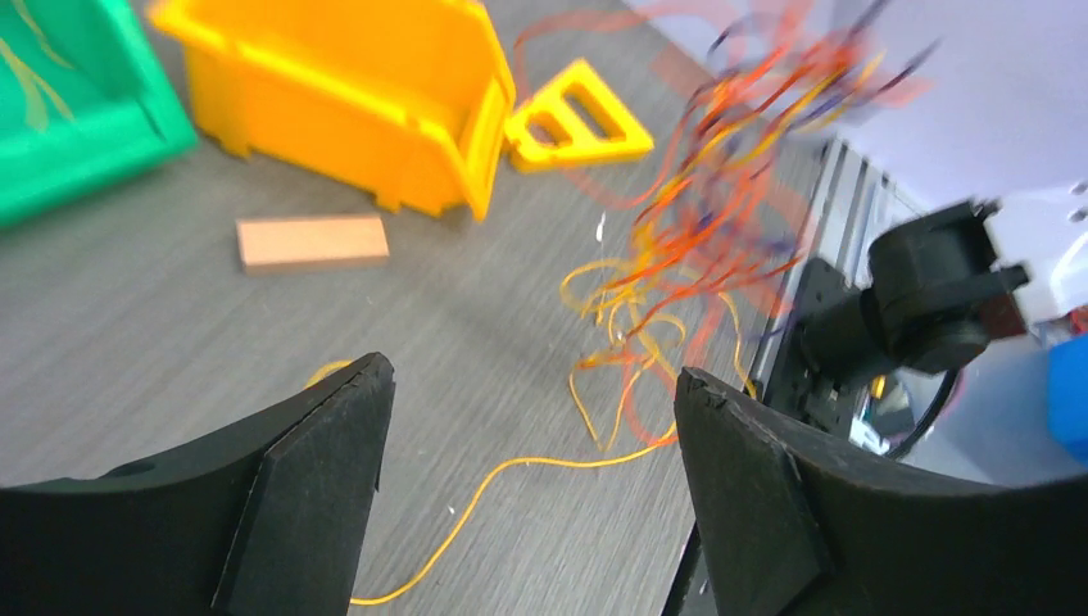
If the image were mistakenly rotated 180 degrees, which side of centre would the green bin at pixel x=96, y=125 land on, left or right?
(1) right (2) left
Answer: 1
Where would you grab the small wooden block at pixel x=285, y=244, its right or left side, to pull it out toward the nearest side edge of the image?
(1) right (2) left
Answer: 2
